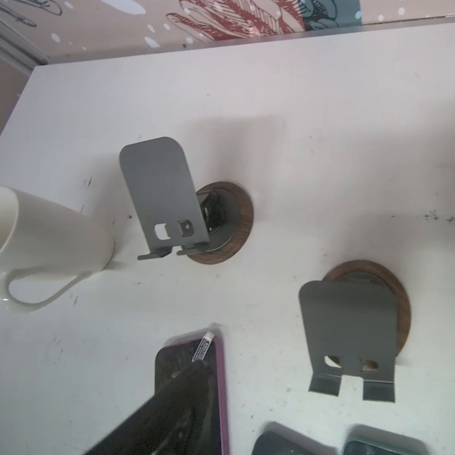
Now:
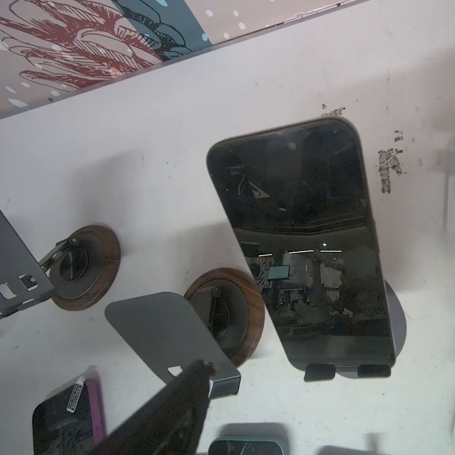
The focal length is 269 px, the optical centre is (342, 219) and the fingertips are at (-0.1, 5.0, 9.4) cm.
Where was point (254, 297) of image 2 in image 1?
[403, 300]
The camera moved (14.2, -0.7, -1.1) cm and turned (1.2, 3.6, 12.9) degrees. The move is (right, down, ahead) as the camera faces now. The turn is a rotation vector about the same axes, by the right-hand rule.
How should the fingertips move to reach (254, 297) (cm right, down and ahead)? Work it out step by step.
Match in image 1: (403, 300)
Lens distortion: small
Corrected for the turn = (403, 300) rotated by (-1.2, -3.6, -12.9) degrees = (403, 291)
Shift in x = 403 − 254 = 149 px
Pixels from centre = 403 − 342 = 61 px
Depth = (focal length × move right − pixels from centre × move ahead) / shift = (269 × 14.2 − 61 × (-1.1)) / 149 = (3819.8 − (-67.1)) / 149 = 3886.9 / 149 = 26.1 cm
Right of the camera ≈ -8.6 cm
Down from the camera ≈ 7.1 cm
From the fingertips = (right, down, depth) − fingertips = (-8.6, 7.1, 26.1) − (-0.1, 5.0, 9.4) = (-8.5, 2.1, 16.7) cm
Between the fingers? no
